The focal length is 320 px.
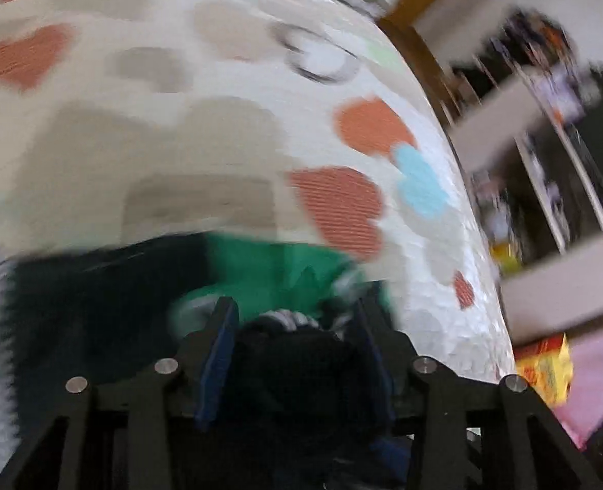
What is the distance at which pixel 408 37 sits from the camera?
7.849ft

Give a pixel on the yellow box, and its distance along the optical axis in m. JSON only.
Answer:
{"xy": [548, 367], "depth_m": 0.927}

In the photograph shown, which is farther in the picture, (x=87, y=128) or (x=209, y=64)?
(x=209, y=64)

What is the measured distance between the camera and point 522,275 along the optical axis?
45.11 inches

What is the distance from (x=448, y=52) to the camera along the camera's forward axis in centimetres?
210.8

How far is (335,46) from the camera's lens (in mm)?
348

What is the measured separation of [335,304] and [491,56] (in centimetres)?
217.2

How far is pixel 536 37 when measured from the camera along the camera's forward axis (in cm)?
115.0

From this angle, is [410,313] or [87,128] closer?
[87,128]

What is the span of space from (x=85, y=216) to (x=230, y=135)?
0.393ft

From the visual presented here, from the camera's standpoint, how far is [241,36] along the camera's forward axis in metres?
0.269

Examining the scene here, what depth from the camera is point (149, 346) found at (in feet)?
0.420

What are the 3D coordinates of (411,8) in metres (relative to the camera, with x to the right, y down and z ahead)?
(1.034, -2.152, 2.170)

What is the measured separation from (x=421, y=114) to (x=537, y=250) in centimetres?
133.0

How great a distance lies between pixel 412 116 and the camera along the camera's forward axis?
36.3cm

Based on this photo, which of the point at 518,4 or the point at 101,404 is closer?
the point at 101,404

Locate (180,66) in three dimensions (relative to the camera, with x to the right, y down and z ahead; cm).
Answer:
(-10.0, -14.6, 21.7)

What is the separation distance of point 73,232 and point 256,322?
0.366 feet
